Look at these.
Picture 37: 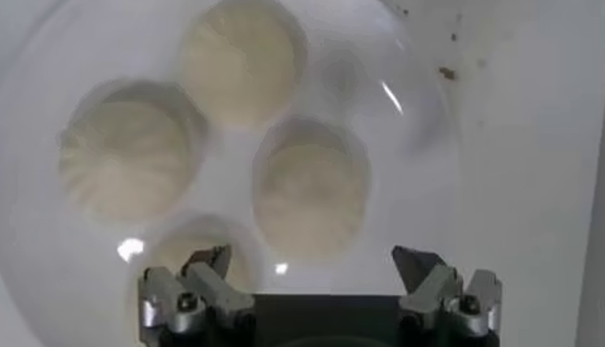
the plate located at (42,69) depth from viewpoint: 26.0 centimetres
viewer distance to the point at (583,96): 35.6 centimetres
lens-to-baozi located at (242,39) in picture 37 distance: 29.2 centimetres
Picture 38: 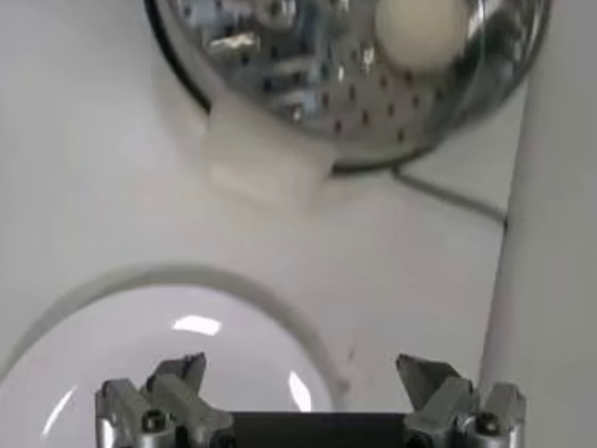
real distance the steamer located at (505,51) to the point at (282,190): 24.2 centimetres
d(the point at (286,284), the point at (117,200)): 18.4 centimetres
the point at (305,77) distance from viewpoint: 39.5 centimetres
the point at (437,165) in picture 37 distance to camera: 32.6 centimetres
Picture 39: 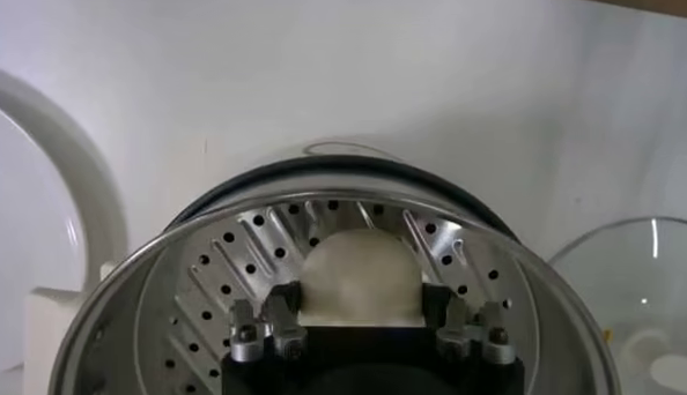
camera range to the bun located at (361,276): 22.7 centimetres
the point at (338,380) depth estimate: 13.2 centimetres
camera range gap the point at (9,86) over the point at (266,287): 9.6 centimetres
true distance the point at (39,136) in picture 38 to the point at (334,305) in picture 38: 33.2 centimetres
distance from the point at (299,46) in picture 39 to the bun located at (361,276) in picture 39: 23.0 centimetres
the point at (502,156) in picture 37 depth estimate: 34.3 centimetres
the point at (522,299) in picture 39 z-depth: 25.1 centimetres
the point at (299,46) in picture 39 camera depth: 35.1 centimetres
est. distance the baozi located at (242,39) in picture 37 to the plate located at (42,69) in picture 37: 12.9 centimetres
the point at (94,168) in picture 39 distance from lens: 36.7 centimetres
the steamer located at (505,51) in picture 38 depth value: 38.1 centimetres
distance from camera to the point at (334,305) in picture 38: 51.8 centimetres
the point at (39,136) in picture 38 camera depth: 47.1 centimetres
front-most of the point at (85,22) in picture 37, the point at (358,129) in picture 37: the point at (85,22) in picture 37
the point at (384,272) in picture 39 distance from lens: 22.9 centimetres
